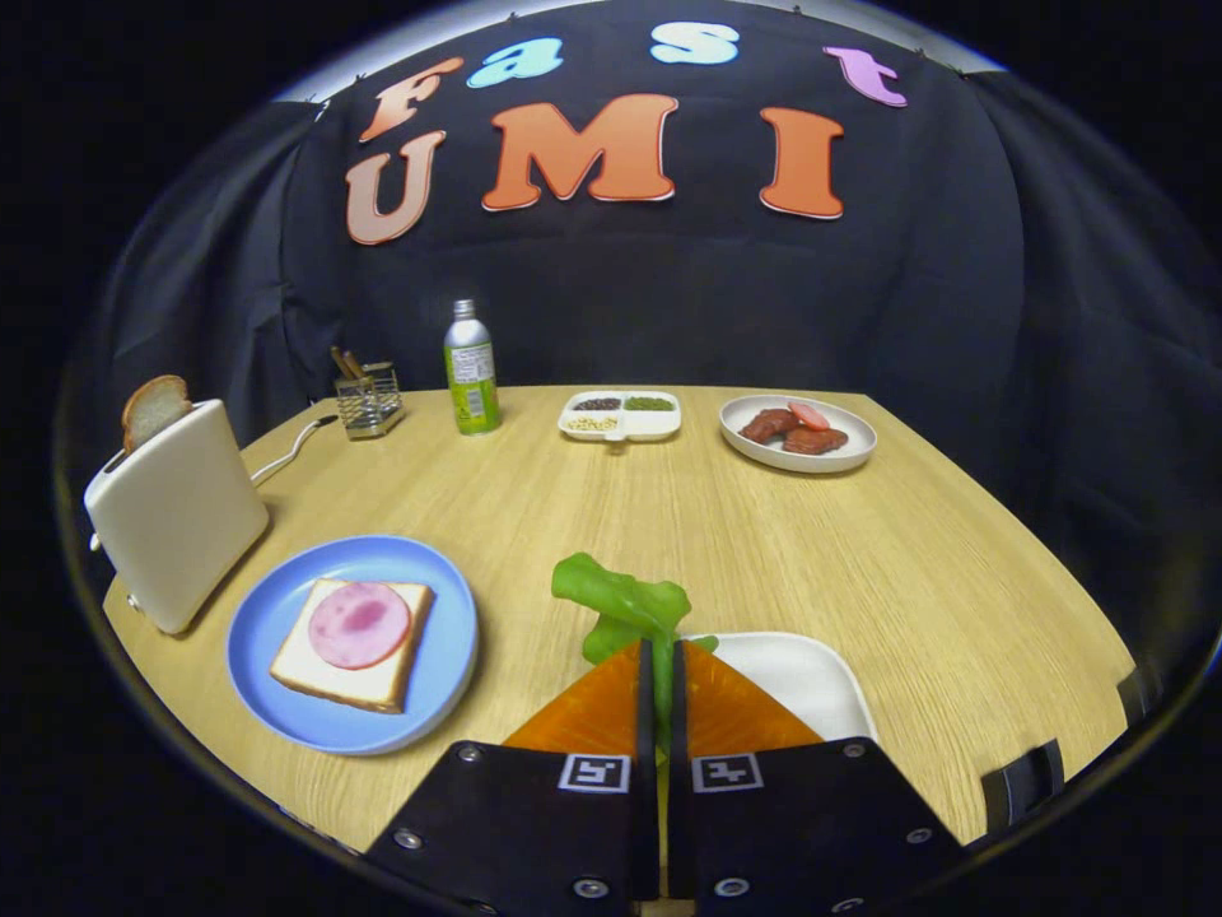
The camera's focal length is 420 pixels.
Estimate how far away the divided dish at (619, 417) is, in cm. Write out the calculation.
Physical size ≈ 16.9 cm
Edge pixels: (559, 416), (681, 416)
Apparent size = 681 − 559 = 122 px
Distance = focal length × physical size ÷ apparent size = 420 × 16.9 ÷ 122 = 58.2 cm
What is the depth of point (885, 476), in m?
0.453
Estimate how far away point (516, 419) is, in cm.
58.8
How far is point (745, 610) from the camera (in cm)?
26.3
